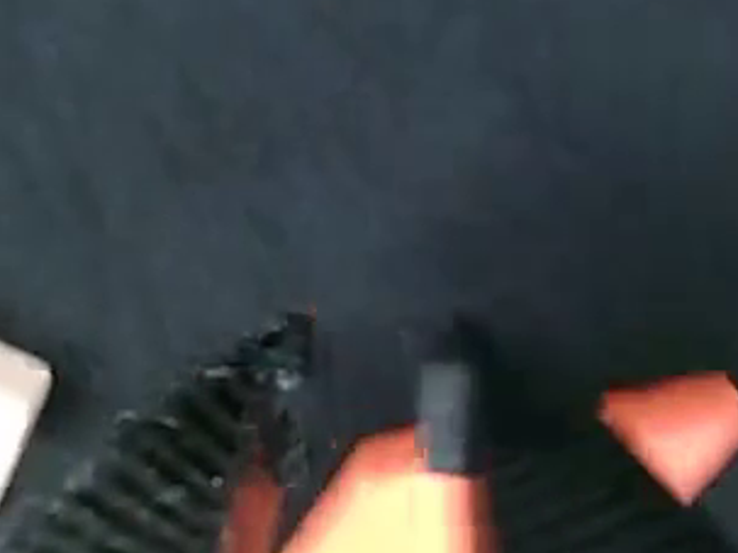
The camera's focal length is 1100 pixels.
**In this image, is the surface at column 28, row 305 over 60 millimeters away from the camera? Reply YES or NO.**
YES

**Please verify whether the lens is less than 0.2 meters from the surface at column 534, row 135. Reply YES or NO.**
YES

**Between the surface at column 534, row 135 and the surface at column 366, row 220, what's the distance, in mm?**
Approximately 22 millimeters

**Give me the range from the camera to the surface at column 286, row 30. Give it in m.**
Approximately 0.120 meters

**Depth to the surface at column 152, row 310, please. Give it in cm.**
Approximately 13.9 centimeters

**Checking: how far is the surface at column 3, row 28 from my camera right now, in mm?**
Approximately 122 millimeters

